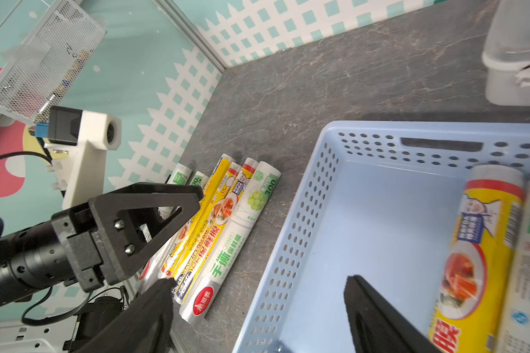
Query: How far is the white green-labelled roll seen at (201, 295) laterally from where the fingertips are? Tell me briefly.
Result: About 10.1 cm to the left, I think.
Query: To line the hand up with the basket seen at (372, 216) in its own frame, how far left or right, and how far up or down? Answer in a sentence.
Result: It's 16.1 cm to the right and 8.7 cm down.
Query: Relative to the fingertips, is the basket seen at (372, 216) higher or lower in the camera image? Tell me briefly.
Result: In the camera image, the basket seen at (372, 216) appears higher than the fingertips.
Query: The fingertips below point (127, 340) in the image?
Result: No.
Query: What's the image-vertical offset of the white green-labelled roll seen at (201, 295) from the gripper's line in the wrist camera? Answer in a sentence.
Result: It's 25.3 cm down.
